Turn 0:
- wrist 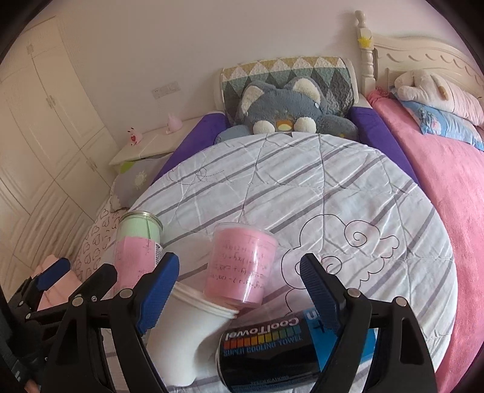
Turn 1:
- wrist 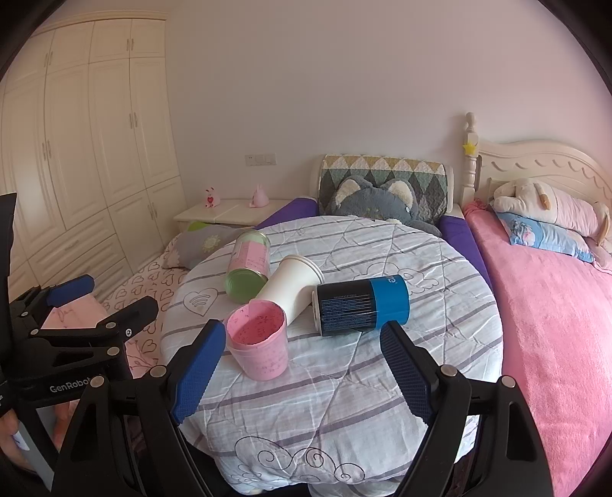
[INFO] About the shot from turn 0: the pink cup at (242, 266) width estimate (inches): 2.3
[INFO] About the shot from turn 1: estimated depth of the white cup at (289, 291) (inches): 11.4
